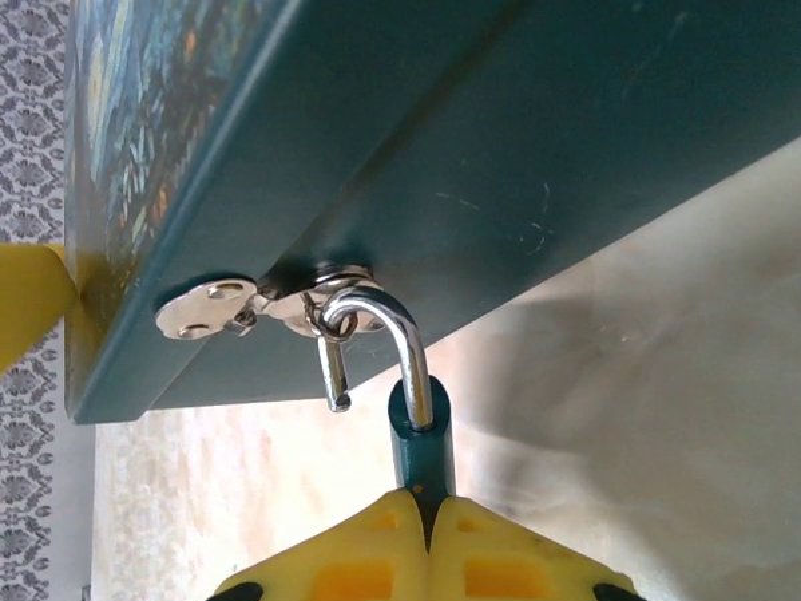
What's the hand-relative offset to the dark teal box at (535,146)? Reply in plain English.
For the tool tip to get to the dark teal box at (535,146), move it 1.2 centimeters to the right, 6.4 centimeters up and 0.2 centimeters back.
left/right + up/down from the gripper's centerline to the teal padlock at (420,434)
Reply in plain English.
Relative to where the gripper currently aims, the teal padlock at (420,434) lies 0.2 centimeters to the left and 1.6 centimeters up.
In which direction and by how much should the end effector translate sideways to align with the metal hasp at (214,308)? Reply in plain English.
To line the gripper up with the metal hasp at (214,308), it needs to move 3.3 centimeters to the left.
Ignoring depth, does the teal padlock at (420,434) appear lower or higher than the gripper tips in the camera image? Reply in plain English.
In the camera image, the teal padlock at (420,434) appears higher than the gripper tips.
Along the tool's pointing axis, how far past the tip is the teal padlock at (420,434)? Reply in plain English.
Depth-wise, along the approach, the teal padlock at (420,434) lies in front of the fingers by 0.5 centimeters.
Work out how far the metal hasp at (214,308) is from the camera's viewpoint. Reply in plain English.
The scene depth at the metal hasp at (214,308) is 7.9 centimeters.
